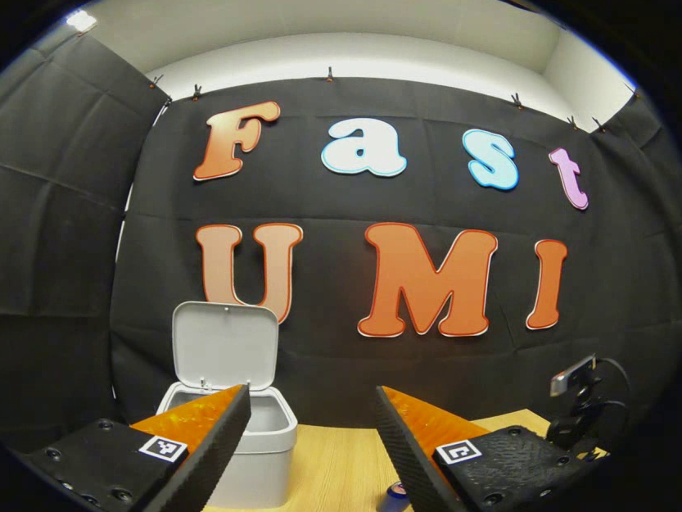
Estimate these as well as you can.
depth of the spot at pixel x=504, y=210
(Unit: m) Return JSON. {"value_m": 0.711}
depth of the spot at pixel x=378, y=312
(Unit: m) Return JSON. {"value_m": 0.677}
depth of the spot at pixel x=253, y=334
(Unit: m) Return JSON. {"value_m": 0.502}
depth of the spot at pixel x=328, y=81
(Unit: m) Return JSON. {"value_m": 0.885}
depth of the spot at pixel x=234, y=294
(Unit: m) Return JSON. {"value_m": 0.738}
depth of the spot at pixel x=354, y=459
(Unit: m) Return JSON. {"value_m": 0.553}
